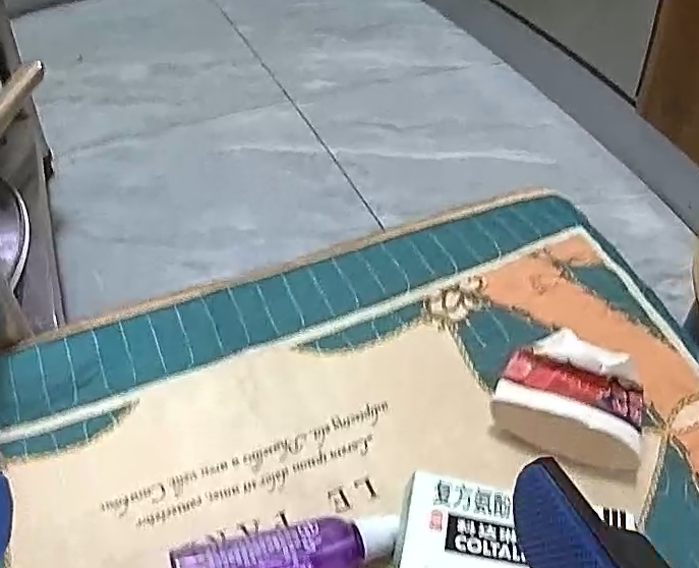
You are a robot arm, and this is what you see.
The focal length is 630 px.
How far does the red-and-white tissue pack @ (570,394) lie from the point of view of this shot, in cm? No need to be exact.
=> about 34 cm
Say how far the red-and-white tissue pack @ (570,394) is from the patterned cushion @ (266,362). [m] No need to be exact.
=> about 0.18 m
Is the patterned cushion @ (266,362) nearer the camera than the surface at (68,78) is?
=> yes
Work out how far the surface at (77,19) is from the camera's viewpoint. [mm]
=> about 1303 mm
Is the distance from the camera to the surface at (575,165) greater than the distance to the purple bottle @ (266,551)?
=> yes
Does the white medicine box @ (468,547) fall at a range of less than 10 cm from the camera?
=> no
